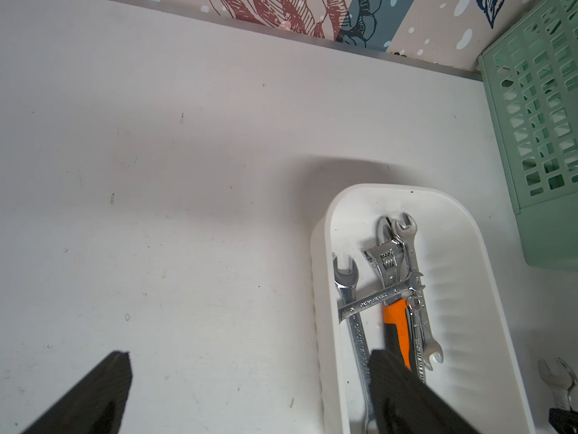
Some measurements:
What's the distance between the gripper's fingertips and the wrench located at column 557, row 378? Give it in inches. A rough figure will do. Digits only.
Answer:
17
